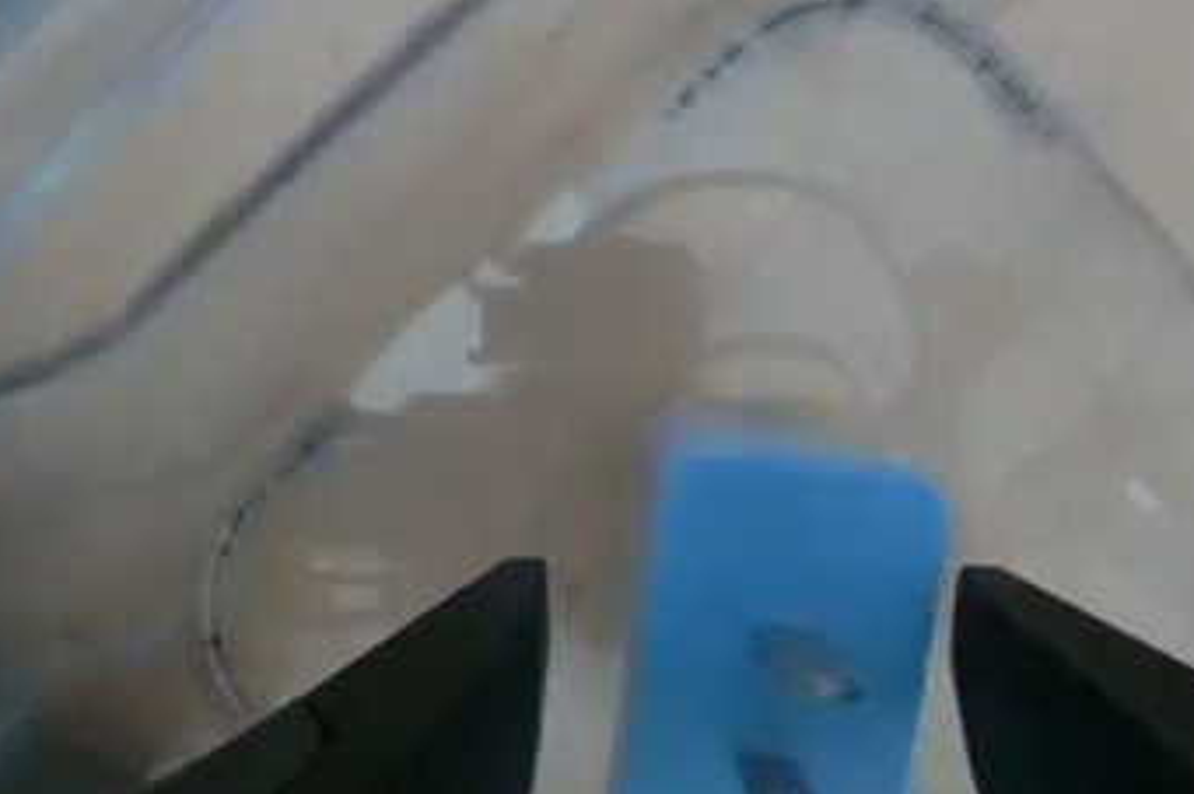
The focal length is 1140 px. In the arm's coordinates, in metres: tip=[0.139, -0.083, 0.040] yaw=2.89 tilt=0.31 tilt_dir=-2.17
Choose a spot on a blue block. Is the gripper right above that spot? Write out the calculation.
Blue block: at (779, 673)
Spot straight below the gripper: (740, 605)
Error right in the picture: about 0.004 m
Error up in the picture: about -0.006 m
Picture right, in the arm's axes = (cos(yaw), sin(yaw)) = (cos(2.89), sin(2.89)) = (-0.969, 0.249)
Picture up, in the arm's axes = (-sin(yaw), cos(yaw)) = (-0.249, -0.969)
Move = error right * picture right + error up * picture up = 0.004 * (-0.969, 0.249) + (-0.006) * (-0.249, -0.969) = (-0.002, 0.007) m
Goal = tip + move = (0.139, -0.083) + (-0.002, 0.007) = (0.137, -0.076) m
Distance to move = sqrt((-0.002)^2 + 0.007^2) = 0.007 m
Lined up (within 0.02 m)? 0.007 < 0.02, so yes
